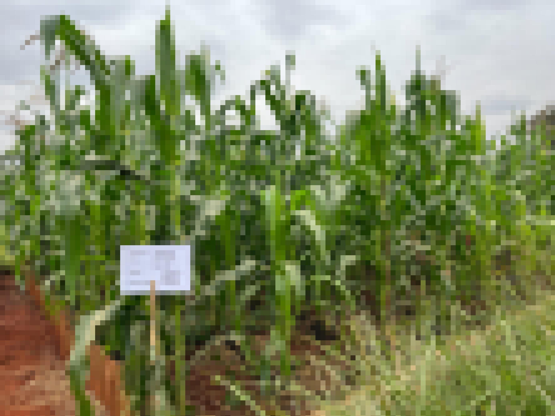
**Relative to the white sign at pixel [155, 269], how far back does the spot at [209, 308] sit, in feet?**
About 2.8 feet.

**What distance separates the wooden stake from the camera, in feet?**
About 7.5 feet.

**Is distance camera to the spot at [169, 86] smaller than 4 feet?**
No.

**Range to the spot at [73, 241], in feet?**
About 7.5 feet.

